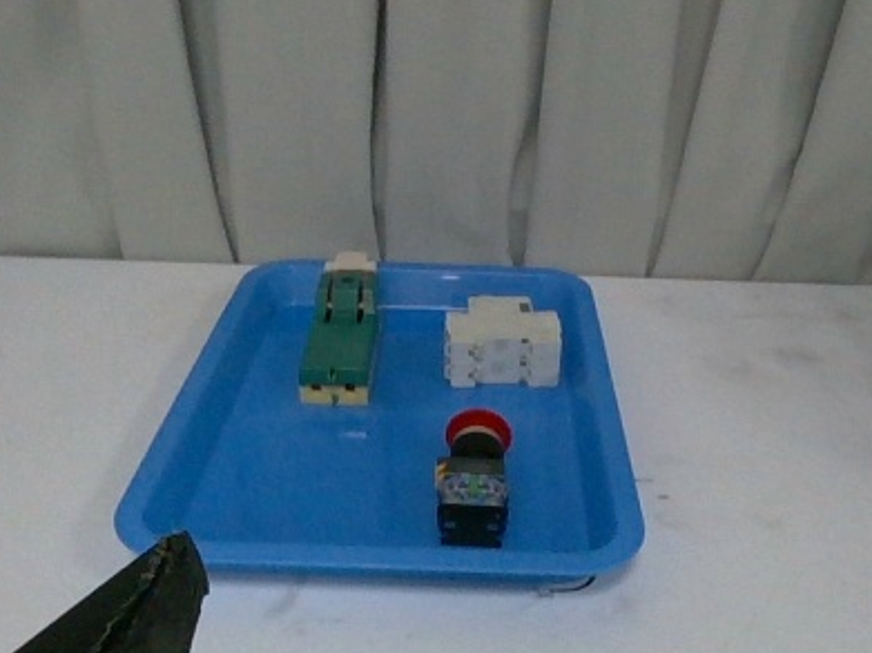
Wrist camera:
Prompt: Left or right of the gripper: the blue tray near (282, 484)?
Response: Left

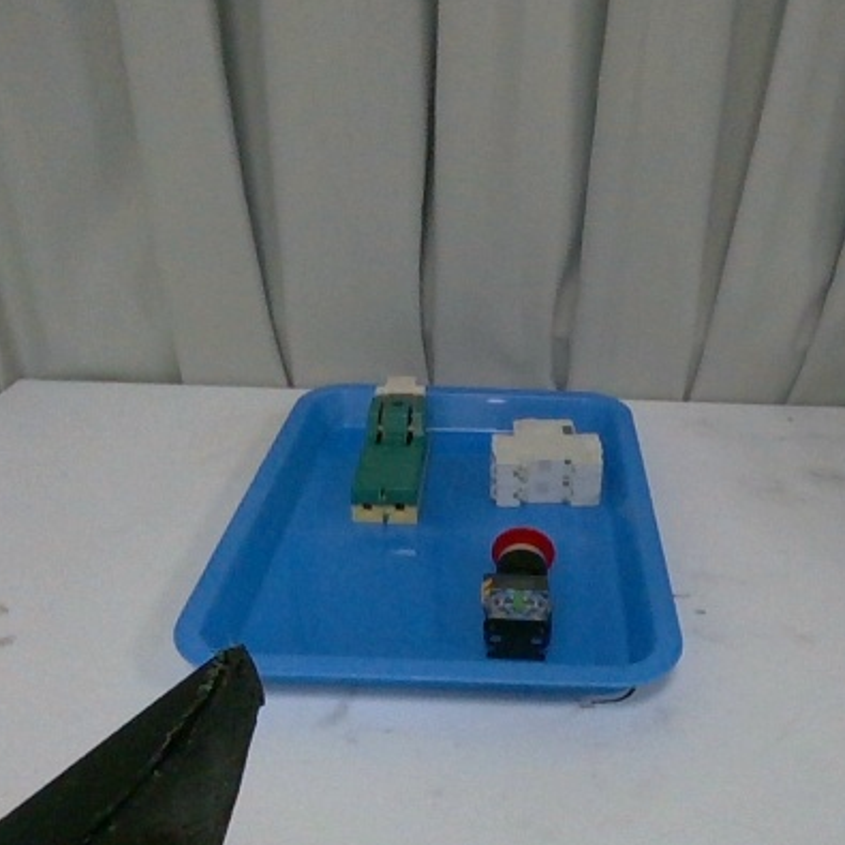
Prompt: Left or right of the gripper: the blue tray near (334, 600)?
Response: Left

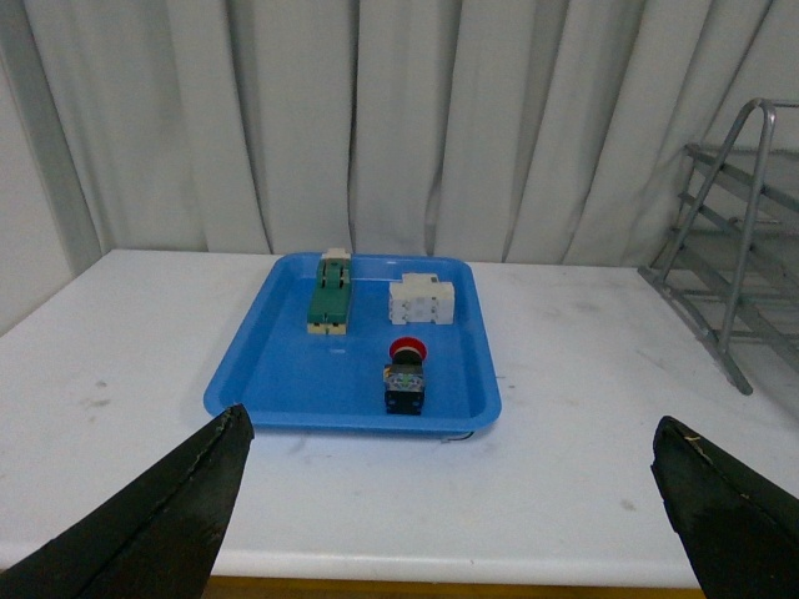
Prompt: Left or right of the gripper: the blue tray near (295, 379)?
Response: Left

